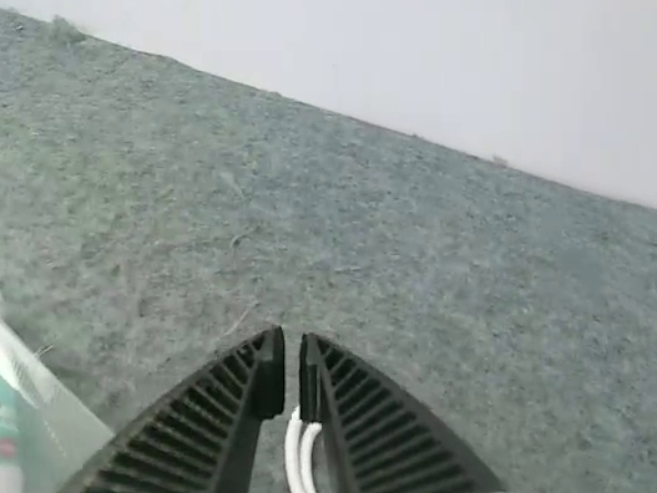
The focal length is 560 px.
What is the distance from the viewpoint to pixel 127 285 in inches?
12.26

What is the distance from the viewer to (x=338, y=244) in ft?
1.16

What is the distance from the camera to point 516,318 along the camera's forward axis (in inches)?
12.93

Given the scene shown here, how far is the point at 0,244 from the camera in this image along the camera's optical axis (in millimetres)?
326

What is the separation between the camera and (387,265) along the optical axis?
346mm

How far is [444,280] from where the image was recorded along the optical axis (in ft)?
1.13

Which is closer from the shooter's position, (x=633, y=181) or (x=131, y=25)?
(x=633, y=181)

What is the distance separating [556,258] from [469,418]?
14.0 cm

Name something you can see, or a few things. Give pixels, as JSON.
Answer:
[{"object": "thin white cord", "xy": [294, 442]}]

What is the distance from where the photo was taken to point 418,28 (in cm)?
39.8

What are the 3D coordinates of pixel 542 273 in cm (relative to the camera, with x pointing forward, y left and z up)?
(35.6, -13.6, -1.7)

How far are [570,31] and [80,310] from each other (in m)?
0.34

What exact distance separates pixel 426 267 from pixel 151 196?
0.601 ft

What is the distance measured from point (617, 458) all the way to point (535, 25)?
0.27 metres

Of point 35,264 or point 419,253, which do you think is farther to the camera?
point 419,253

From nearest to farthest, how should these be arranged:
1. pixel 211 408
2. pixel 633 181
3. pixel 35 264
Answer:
1. pixel 211 408
2. pixel 35 264
3. pixel 633 181

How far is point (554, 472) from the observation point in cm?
26.8

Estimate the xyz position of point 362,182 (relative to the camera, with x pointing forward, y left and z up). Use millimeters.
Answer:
(400, -24, 46)
